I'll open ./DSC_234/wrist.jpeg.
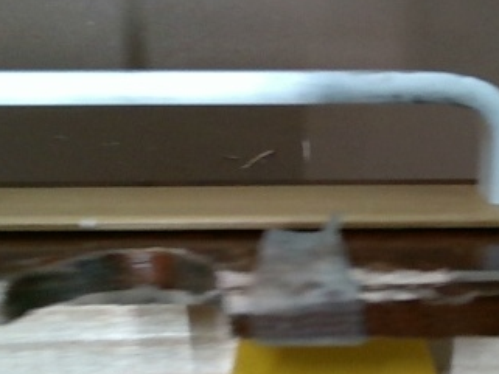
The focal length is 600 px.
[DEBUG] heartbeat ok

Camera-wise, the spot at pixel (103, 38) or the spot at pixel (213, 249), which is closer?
the spot at pixel (213, 249)
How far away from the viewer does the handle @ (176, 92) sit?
Estimated at 5.3 inches.
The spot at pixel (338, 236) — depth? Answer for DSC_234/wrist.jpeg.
That's 4.9 inches.
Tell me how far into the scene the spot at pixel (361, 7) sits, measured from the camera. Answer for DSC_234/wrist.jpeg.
10.6 inches from the camera.
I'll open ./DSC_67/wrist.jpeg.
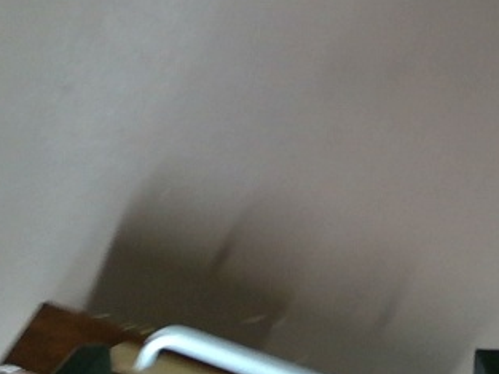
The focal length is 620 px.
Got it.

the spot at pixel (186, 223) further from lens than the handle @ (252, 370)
yes
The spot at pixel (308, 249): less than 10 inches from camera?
no
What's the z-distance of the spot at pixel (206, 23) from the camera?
Around 19.8 inches.
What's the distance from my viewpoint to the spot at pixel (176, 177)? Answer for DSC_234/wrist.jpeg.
Around 12.0 inches.
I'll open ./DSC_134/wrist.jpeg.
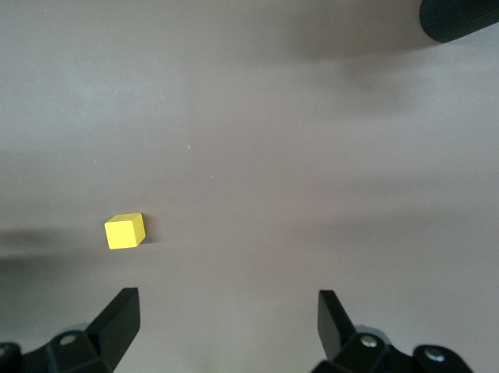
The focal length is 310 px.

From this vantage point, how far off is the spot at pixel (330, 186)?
It's roughly 21.8 inches from the lens.
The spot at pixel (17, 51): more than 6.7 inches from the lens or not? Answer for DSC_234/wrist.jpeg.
yes
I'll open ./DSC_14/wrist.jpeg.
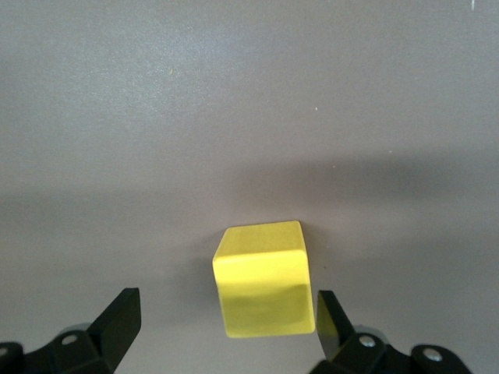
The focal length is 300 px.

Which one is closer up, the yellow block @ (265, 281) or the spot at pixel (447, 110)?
The yellow block @ (265, 281) is nearer.
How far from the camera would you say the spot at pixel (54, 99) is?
Estimated at 7.6 inches.
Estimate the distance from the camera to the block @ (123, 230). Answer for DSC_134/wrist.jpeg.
20.5 inches or so.
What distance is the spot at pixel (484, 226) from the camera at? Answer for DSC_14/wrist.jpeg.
It's roughly 7.3 inches from the lens.
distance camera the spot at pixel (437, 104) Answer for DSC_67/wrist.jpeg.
The spot at pixel (437, 104) sits about 20.2 inches away.
